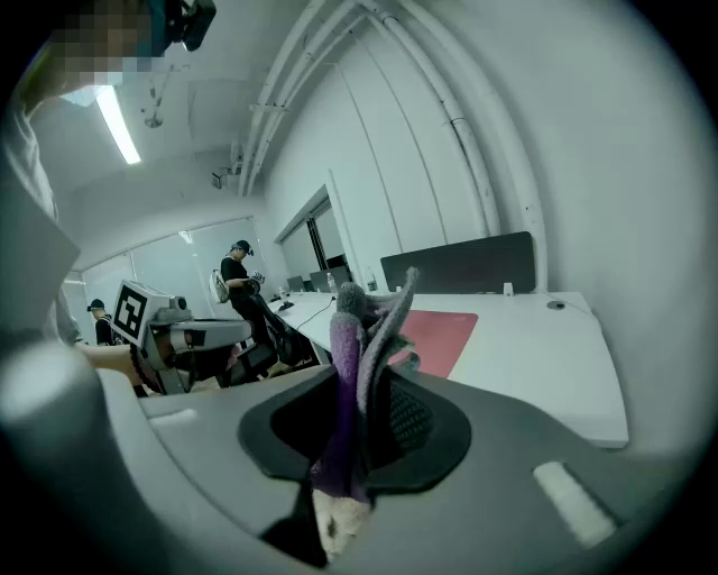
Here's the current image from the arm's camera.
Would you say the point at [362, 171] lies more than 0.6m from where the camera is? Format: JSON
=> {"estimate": true}
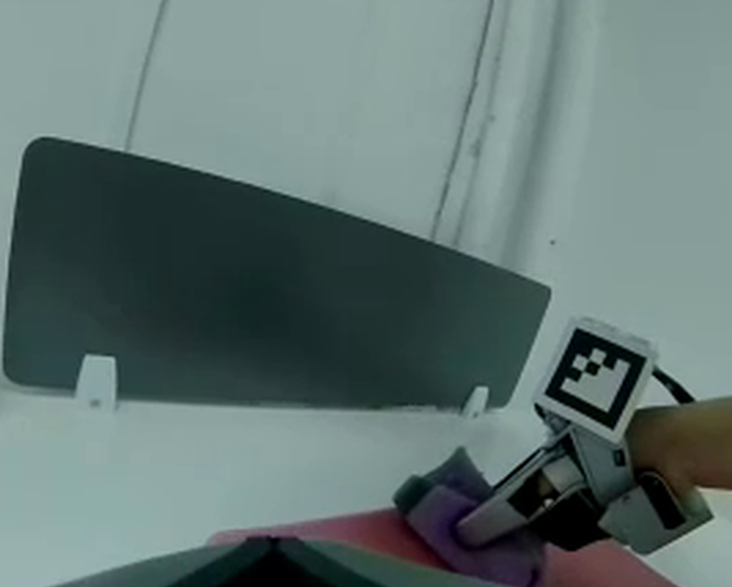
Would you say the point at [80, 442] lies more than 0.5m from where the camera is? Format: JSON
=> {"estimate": false}
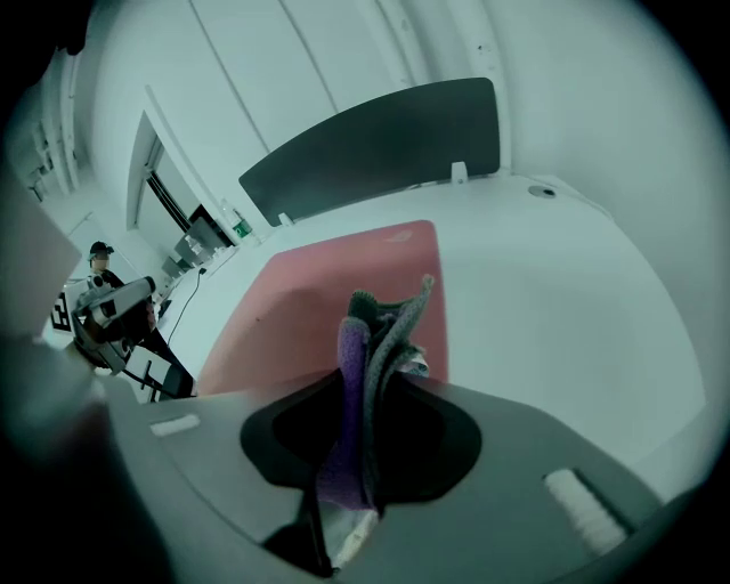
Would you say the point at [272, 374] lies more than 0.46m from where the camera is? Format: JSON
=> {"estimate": false}
